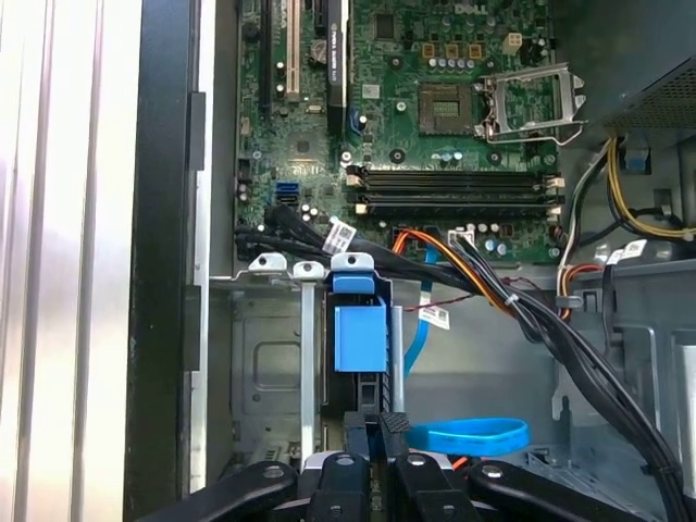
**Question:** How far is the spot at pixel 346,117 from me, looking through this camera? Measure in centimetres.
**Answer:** In this image, the depth of the spot at pixel 346,117 is roughly 30.9 centimetres.

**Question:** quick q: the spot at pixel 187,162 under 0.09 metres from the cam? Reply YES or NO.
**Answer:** NO

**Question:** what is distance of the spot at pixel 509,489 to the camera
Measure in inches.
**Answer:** The spot at pixel 509,489 is at a depth of 3.8 inches.

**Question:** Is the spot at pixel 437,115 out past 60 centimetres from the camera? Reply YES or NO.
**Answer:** NO

